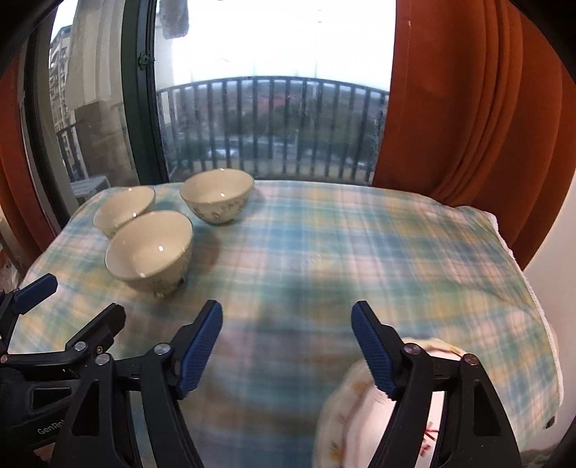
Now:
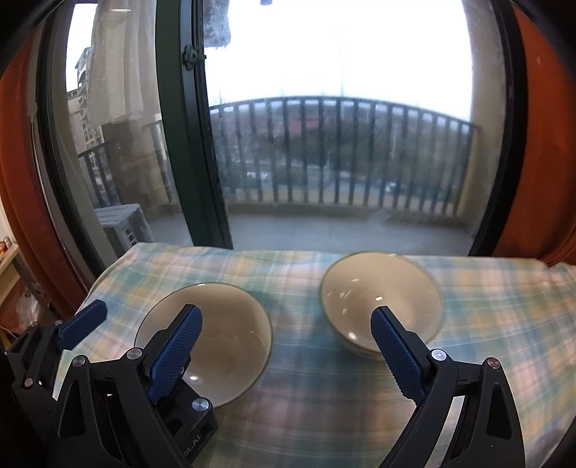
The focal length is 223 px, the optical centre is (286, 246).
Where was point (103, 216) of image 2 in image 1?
[76, 188]
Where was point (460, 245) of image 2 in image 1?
hidden
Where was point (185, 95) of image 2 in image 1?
[139, 87]
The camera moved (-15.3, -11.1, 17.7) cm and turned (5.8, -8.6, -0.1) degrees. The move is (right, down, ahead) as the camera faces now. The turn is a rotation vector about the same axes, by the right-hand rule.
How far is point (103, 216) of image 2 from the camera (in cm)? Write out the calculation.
In image 1: (76, 188)
Lens distortion: too large to triangulate
Estimated depth ≈ 116.4 cm
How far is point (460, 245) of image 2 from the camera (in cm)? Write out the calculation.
In image 1: hidden, so can't triangulate
Estimated depth ≈ 46.9 cm
